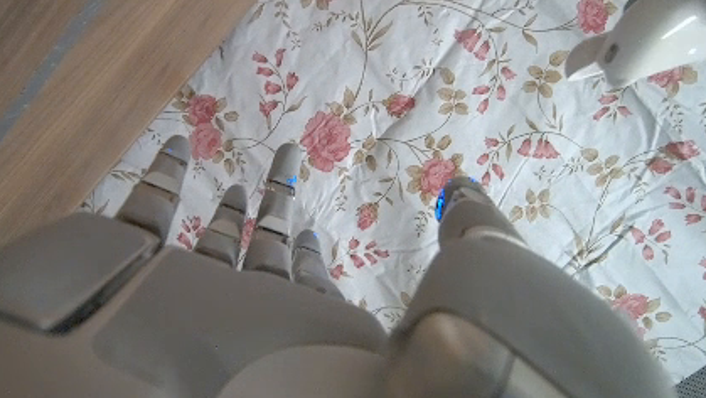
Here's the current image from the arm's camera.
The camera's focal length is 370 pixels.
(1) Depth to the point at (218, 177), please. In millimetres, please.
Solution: ~591 mm
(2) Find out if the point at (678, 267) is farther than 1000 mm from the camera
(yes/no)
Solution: No
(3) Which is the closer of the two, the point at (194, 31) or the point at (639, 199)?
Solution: The point at (194, 31)
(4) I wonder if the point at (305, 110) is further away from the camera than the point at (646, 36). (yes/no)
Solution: Yes
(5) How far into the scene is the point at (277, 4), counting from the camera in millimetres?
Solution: ~531 mm
